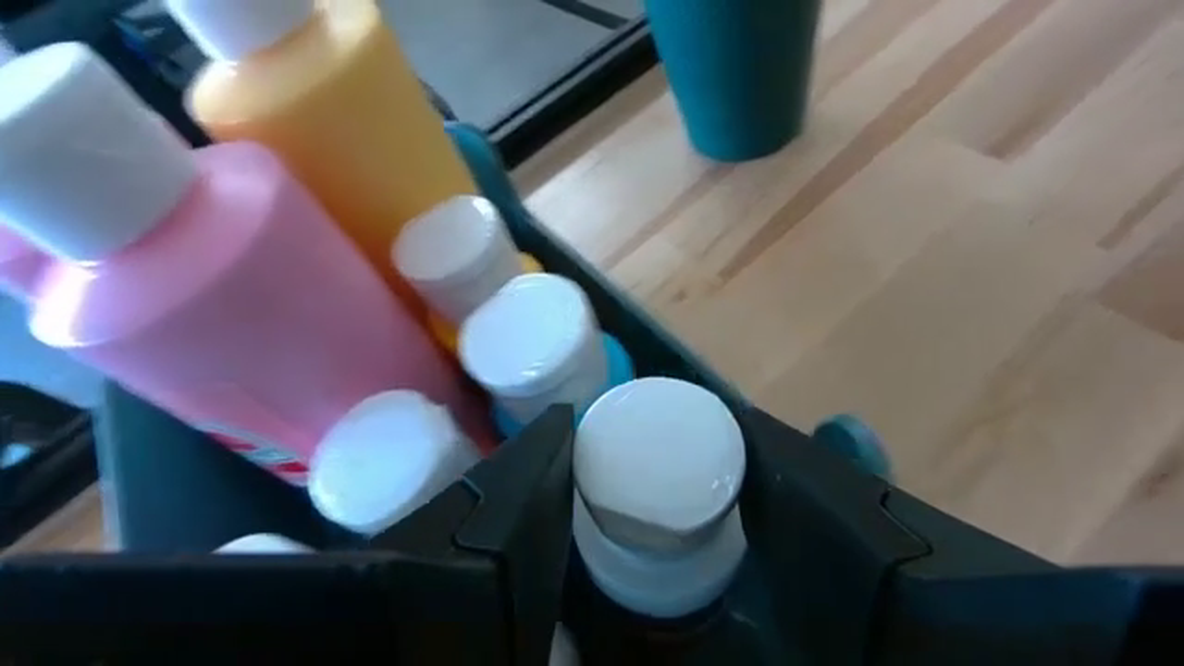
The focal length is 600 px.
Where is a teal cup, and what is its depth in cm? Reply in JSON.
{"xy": [733, 43], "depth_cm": 22.2}
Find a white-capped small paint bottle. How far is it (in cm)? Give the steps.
Pixel: (659, 441)
Endpoints: (576, 498), (737, 498)
Apparent size = 737 - 576 = 161 px
True size ≈ 2.4 cm
Distance from the camera = focal length · true size / apparent size = 600 · 2.4 / 161 = 8.9 cm
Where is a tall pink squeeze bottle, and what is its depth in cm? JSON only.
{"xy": [211, 295], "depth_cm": 9.5}
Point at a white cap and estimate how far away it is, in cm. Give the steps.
Pixel: (396, 452)
Endpoints: (319, 508), (446, 412)
Apparent size = √((446 - 319)² + (508 - 412)²) = 159 px
True size ≈ 2.7 cm
Distance from the camera = focal length · true size / apparent size = 600 · 2.7 / 159 = 10.2 cm
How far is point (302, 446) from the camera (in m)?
0.123
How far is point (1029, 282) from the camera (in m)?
0.204
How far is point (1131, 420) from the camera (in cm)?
17.1
